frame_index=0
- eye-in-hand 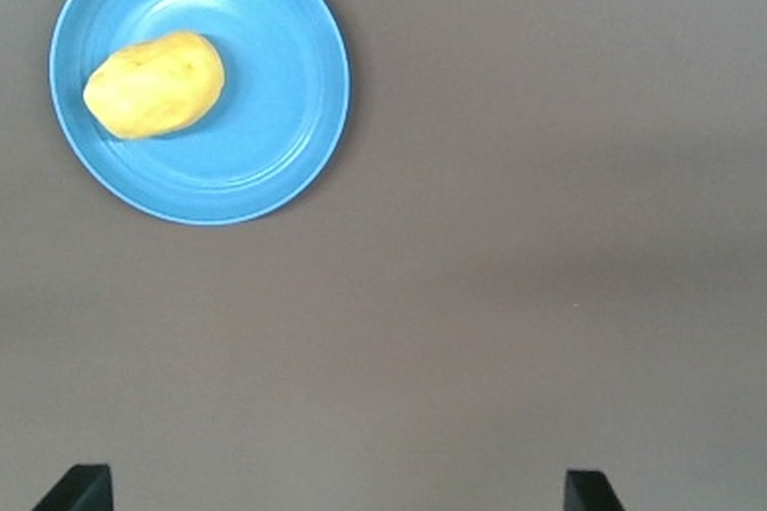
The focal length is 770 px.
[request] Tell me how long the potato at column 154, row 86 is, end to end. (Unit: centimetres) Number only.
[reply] 9.1
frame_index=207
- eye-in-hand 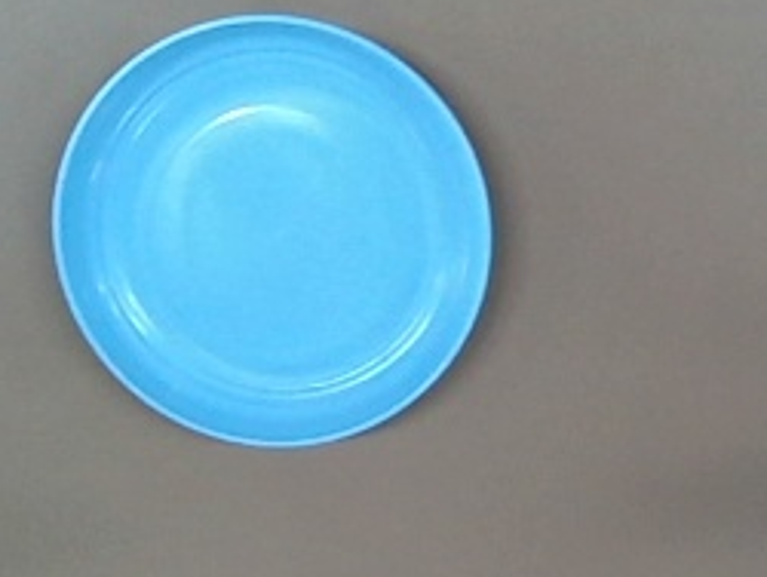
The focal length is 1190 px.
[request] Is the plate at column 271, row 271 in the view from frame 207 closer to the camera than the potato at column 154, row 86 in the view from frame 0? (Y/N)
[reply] N.
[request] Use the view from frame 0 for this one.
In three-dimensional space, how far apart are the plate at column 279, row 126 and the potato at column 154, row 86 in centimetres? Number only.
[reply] 9.3
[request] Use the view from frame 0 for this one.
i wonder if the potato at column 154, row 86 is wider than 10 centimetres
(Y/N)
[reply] N.
